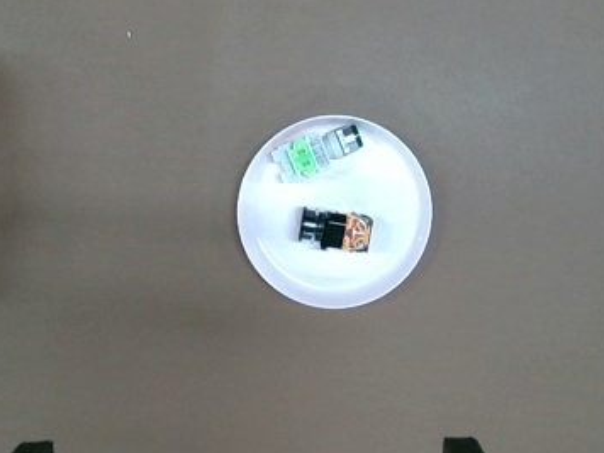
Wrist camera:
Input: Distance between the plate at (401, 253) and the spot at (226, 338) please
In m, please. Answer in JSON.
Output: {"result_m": 0.193}
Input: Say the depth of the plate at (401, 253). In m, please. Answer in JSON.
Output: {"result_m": 0.638}
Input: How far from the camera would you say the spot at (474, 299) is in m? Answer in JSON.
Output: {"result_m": 0.649}
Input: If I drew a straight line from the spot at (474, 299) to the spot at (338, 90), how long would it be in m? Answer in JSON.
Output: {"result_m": 0.243}
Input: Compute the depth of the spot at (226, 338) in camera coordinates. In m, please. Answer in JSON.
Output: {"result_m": 0.659}
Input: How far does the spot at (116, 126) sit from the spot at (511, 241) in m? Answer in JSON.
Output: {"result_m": 0.401}
